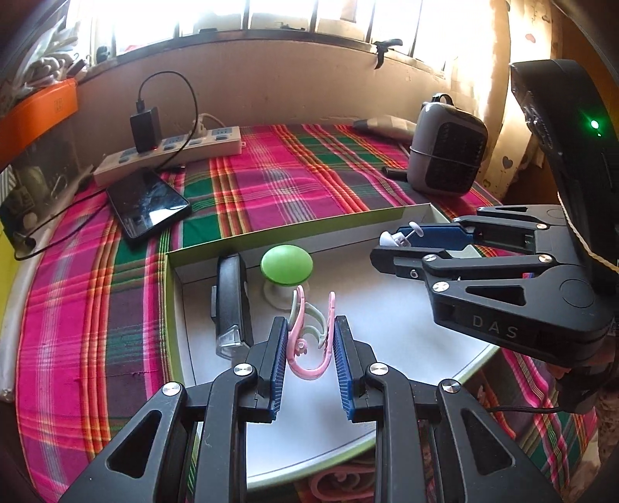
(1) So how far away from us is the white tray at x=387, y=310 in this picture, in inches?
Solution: about 6.7 in
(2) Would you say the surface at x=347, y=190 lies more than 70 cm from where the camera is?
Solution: no
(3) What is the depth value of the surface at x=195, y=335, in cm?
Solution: about 14.0 cm
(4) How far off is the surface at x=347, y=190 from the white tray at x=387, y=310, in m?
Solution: about 0.163 m
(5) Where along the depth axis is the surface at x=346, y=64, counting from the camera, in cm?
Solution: about 39.3 cm
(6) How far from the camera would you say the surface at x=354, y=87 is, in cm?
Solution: about 44.2 cm
